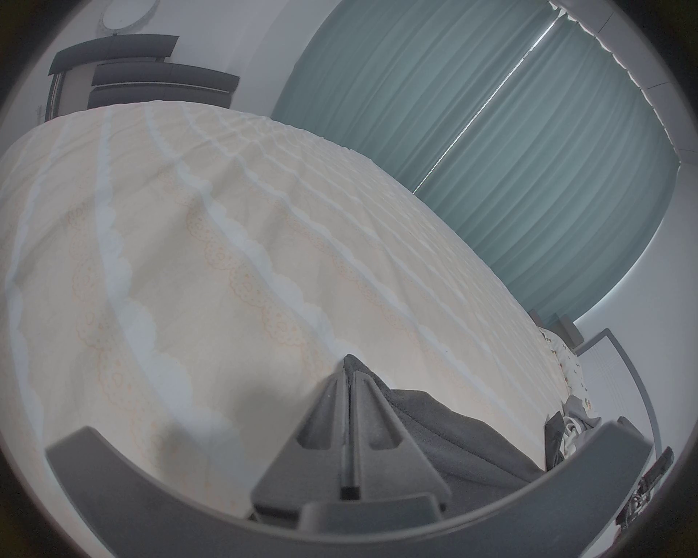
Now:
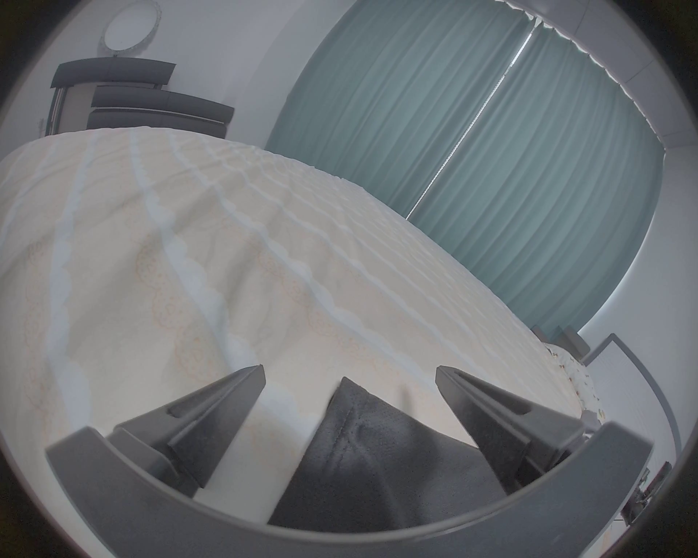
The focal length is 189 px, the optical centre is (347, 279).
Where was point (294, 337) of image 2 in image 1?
[320, 280]
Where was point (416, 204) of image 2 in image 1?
[424, 180]
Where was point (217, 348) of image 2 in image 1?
[263, 284]
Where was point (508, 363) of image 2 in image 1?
[499, 334]
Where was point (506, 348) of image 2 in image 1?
[499, 321]
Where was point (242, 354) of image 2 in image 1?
[283, 288]
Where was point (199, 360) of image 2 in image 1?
[250, 292]
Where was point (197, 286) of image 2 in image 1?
[241, 238]
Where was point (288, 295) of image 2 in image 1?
[313, 250]
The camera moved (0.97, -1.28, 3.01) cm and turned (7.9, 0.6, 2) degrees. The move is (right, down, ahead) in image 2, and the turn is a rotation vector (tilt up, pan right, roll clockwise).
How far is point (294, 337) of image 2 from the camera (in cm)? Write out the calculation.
In image 1: (320, 280)
Lens distortion: small
Corrected for the turn = (320, 280) rotated by (-7.9, -0.6, -2) degrees = (318, 307)
Disparity in y = 307 - 337 = -30 px
Pixels from centre = 307 - 279 = 28 px
Depth = (focal length * move down - pixels from centre * move ahead) / disparity = (189 * (-1.28) - 28 * 3.01) / (-30) = (-241.92 - 84.28) / (-30) = -326.2 / (-30) = 10.9 cm
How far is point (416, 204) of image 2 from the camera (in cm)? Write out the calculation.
In image 1: (424, 180)
Lens distortion: too large to triangulate
Depth by eye ≈ 122.5 cm
